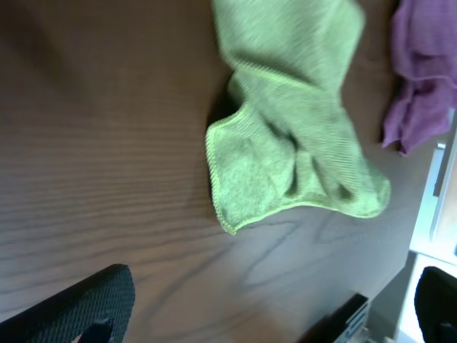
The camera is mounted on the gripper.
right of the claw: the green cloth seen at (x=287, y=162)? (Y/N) Y
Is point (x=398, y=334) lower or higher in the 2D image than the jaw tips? lower
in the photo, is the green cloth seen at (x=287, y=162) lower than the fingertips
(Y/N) N
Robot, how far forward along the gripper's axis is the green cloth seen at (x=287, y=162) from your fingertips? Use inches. around 7in
